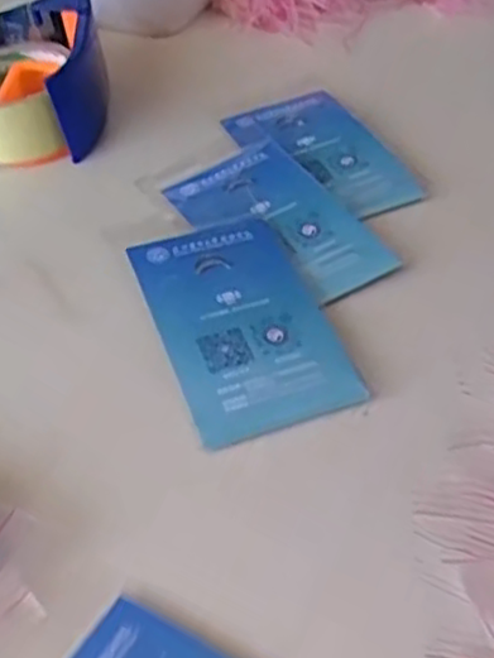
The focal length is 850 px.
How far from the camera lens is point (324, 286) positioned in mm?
443

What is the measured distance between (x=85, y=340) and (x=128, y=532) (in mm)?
106

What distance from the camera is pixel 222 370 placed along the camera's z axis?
0.401 metres

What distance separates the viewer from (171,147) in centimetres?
55.1

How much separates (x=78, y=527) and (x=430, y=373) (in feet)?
0.579

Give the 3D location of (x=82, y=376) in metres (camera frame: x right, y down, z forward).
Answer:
(-0.077, 0.022, 0.396)

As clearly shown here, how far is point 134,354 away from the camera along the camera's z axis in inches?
15.95

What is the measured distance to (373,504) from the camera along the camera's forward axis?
35.6 cm

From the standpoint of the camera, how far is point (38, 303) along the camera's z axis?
437 mm

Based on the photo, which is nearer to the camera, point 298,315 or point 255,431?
point 255,431

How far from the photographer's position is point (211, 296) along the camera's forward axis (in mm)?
433

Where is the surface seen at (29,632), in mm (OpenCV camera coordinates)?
(-80, 111, 313)

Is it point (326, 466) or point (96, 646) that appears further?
point (326, 466)

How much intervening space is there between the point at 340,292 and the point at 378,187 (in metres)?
0.098

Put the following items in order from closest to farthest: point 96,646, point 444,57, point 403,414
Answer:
point 96,646
point 403,414
point 444,57

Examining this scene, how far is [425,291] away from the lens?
439 mm

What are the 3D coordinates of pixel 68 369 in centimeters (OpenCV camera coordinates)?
(-8.4, 1.9, 40.0)

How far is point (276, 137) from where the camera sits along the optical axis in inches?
21.45

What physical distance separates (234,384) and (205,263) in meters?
0.081

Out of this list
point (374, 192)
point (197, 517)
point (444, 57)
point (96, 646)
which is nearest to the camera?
point (96, 646)

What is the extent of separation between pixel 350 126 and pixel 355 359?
199 millimetres

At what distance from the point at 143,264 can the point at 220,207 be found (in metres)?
0.065
